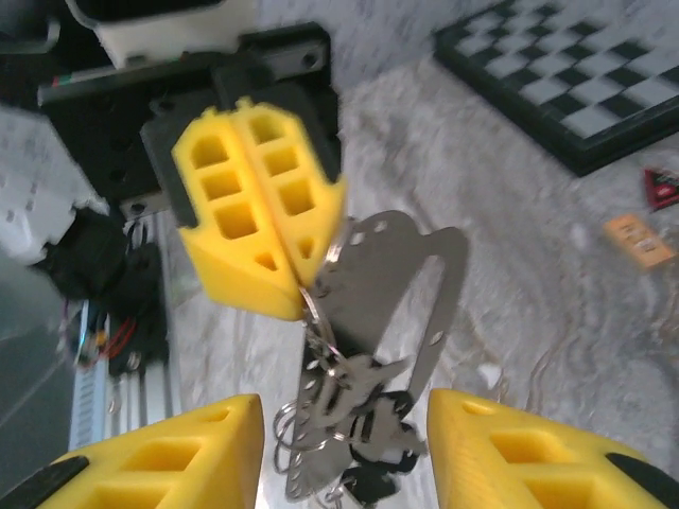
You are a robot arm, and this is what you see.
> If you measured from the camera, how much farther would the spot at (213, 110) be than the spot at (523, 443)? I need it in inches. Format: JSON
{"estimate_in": 2.2}
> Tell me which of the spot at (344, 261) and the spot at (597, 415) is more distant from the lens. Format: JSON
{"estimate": "spot at (597, 415)"}
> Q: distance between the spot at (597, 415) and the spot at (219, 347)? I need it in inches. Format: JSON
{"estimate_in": 14.5}
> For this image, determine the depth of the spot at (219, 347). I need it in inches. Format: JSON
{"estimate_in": 18.2}
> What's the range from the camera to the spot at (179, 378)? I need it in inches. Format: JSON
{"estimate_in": 17.8}
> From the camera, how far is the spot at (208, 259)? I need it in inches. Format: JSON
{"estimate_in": 4.4}
